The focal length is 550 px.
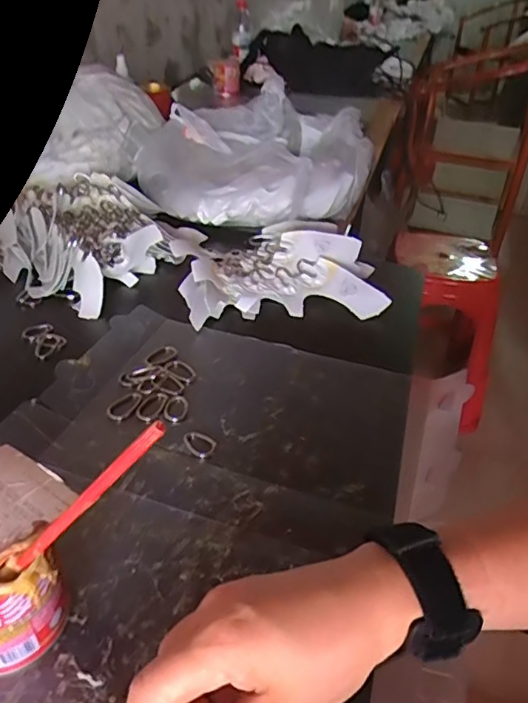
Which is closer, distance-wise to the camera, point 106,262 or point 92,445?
point 92,445

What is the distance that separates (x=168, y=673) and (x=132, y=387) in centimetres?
28.4

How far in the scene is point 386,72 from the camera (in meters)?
1.53

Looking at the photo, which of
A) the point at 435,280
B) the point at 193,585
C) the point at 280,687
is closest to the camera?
the point at 280,687

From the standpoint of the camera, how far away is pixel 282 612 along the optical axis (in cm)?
23.2

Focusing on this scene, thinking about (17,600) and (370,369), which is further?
(370,369)

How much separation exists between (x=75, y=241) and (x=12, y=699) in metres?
0.44

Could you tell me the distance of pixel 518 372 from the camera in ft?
5.06

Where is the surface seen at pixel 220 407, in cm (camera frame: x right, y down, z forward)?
(-3.7, 4.7, 46.4)

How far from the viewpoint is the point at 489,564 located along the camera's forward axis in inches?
9.67

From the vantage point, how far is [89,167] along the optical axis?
748 mm

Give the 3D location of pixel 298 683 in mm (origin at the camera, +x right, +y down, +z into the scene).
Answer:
(14, 139, 229)

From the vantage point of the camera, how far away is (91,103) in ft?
2.61

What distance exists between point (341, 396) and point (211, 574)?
0.649 ft

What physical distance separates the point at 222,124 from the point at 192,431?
610mm

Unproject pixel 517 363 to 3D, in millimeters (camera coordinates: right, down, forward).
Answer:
(714, 34, 1545)

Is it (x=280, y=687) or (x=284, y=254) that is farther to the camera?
(x=284, y=254)

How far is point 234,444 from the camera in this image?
1.406 ft

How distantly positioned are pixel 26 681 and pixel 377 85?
1664 mm

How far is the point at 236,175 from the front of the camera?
0.75 meters

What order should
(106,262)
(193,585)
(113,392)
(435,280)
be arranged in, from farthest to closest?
(435,280) → (106,262) → (113,392) → (193,585)

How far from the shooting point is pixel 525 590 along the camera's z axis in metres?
0.24

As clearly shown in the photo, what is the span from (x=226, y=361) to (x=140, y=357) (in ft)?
0.27
